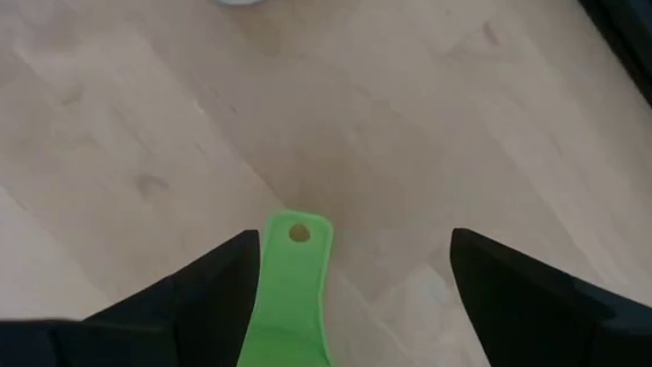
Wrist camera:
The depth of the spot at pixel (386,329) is 170 millimeters.
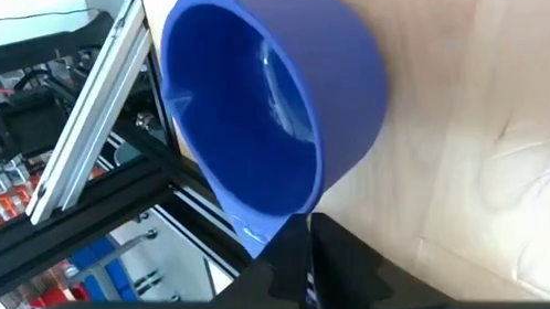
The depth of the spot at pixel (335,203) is 160 millimeters.
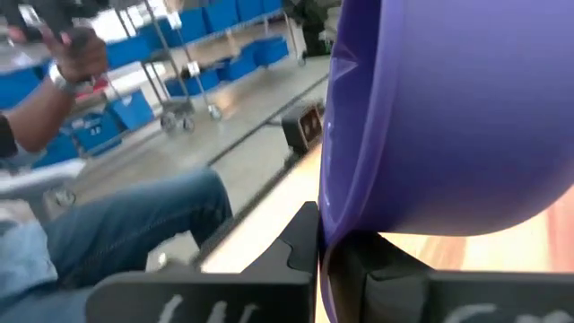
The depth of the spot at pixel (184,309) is 36 millimeters.
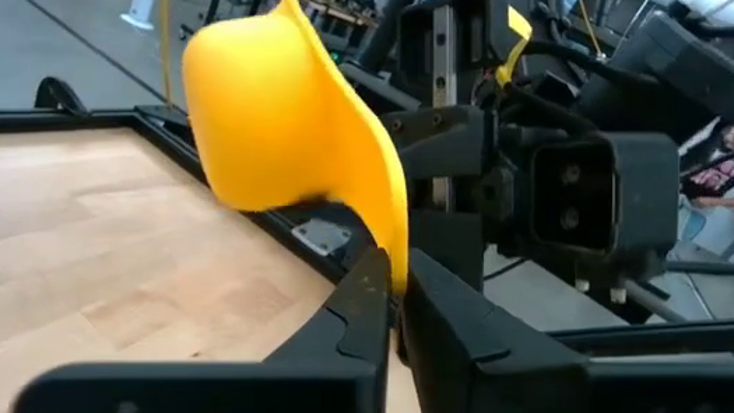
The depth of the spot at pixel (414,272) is 91 millimeters.
